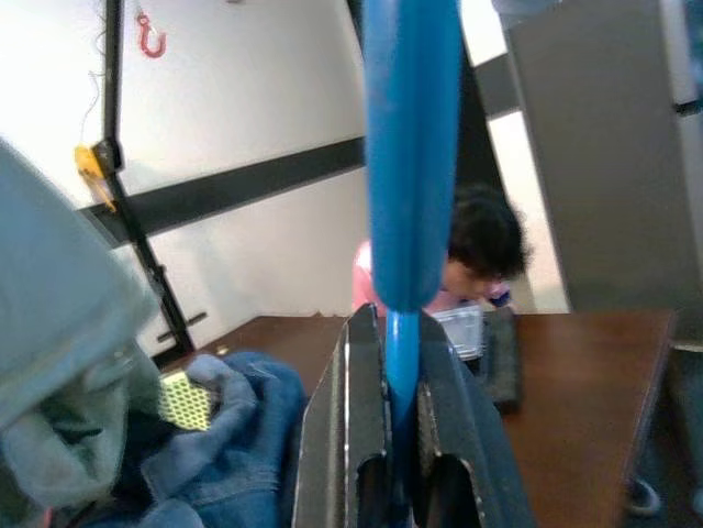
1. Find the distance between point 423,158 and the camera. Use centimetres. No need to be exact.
6 cm.
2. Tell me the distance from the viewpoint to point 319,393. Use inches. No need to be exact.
3 in.
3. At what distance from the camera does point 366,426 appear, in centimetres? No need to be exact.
7 cm.
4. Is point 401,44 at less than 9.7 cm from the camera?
Yes.
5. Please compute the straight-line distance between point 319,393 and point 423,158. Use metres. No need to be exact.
0.04 m.
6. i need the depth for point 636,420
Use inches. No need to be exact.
15 in.
